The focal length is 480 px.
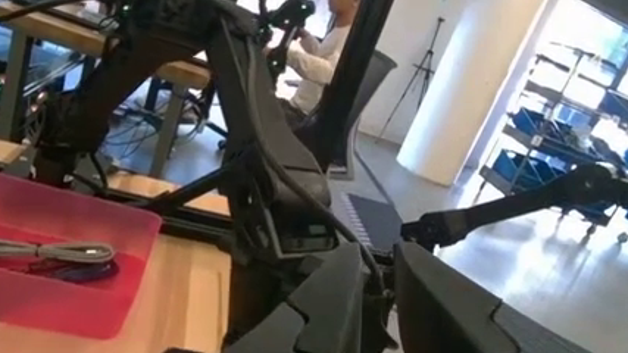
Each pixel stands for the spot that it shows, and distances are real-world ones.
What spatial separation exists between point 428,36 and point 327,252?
181.30 inches

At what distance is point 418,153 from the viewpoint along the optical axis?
15.330 feet

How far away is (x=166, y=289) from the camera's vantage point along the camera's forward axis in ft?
2.045

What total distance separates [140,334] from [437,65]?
461.5cm

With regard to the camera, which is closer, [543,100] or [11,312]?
[11,312]

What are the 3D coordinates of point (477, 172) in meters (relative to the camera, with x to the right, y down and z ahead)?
(1.683, -0.037, 4.835)

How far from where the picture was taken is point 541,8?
13.768 feet

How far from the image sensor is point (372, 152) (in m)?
5.002

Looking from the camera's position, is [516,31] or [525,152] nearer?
[516,31]

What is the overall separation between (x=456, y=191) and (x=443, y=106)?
2.824 ft

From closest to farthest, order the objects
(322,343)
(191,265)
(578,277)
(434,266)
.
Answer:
1. (322,343)
2. (434,266)
3. (191,265)
4. (578,277)

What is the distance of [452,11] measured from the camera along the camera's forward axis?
453.4cm

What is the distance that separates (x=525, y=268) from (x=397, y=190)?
48.64 inches

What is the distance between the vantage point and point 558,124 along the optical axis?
460.0 centimetres

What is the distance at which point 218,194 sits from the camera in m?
0.905

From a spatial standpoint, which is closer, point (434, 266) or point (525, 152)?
point (434, 266)

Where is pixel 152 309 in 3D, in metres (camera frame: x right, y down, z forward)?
(-0.194, 0.160, 0.579)

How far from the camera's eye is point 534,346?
0.059 m

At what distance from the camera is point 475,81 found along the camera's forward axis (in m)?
4.370

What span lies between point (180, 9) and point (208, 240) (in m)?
0.405

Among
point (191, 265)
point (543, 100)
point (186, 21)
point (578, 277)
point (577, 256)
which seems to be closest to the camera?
point (186, 21)

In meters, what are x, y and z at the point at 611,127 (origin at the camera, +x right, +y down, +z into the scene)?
(3.005, -0.499, 4.656)

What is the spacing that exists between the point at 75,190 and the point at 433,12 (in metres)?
4.395
